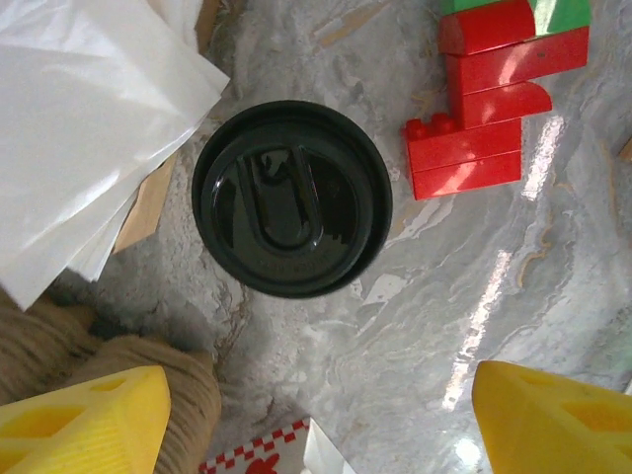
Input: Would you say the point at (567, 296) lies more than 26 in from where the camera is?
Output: no
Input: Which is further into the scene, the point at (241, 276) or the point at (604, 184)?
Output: the point at (604, 184)
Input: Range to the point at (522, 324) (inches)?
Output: 11.5 in
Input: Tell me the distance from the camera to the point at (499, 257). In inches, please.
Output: 10.9 in
